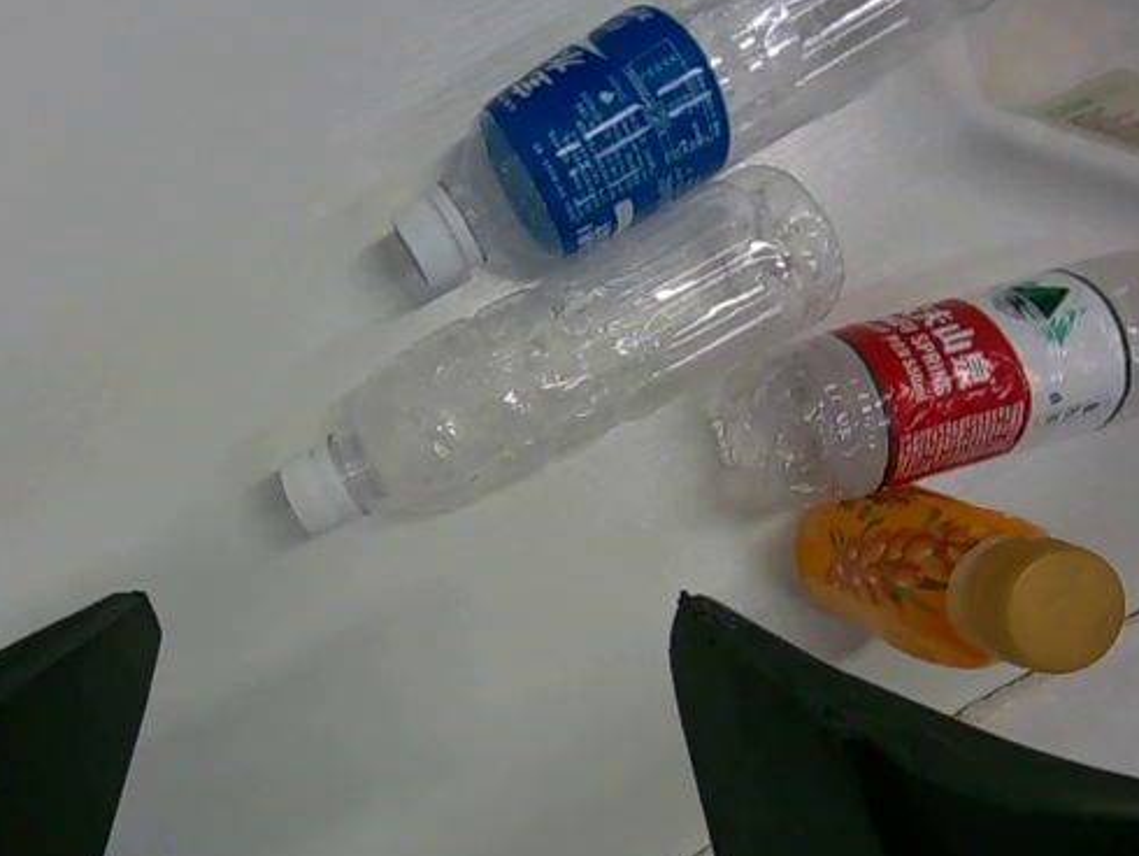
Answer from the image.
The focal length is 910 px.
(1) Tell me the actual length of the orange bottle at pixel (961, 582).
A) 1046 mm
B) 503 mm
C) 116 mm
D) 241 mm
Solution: C
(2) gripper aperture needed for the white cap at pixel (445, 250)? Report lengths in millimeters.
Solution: 24 mm
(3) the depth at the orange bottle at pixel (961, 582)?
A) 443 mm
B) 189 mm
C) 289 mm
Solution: C
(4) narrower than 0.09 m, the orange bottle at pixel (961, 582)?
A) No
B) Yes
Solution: B
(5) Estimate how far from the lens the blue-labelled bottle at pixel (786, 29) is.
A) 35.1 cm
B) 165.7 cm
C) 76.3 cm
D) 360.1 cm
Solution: A
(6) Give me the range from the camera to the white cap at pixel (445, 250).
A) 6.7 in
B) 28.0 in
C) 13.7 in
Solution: C
